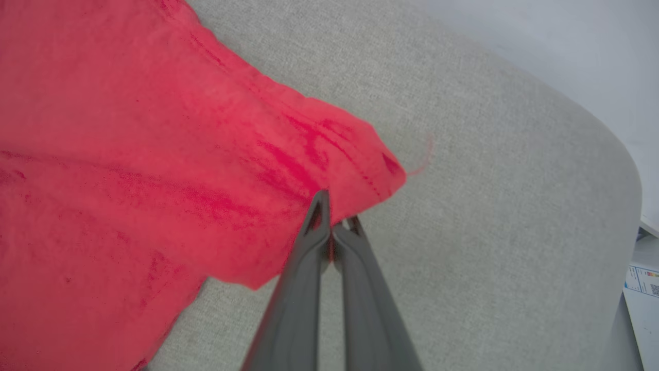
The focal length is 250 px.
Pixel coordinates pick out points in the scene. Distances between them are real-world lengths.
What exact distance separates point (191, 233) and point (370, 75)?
176mm

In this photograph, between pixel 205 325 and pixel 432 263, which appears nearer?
pixel 205 325

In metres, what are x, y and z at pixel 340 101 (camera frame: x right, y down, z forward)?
(0.010, -0.063, 0.194)

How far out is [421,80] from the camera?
21.2cm

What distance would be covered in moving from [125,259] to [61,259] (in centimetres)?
3.9

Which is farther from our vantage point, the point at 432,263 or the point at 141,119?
the point at 432,263

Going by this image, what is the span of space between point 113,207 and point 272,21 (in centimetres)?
17.6

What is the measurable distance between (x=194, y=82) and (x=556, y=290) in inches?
13.24

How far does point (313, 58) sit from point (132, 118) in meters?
0.134

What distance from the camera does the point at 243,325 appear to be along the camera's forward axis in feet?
0.554

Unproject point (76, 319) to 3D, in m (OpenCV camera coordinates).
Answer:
(-0.161, 0.088, 0.152)

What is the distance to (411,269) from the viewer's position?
0.189m

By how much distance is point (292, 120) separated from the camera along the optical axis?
0.169m

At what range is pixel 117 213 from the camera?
0.156 meters

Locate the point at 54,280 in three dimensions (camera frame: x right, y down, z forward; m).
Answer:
(-0.175, 0.063, 0.151)

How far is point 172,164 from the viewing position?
159 mm

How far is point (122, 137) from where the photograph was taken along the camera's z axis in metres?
0.156

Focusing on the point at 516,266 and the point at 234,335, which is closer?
the point at 234,335

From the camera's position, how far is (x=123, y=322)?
156 millimetres

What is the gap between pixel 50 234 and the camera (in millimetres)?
154

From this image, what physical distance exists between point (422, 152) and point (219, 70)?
162 millimetres
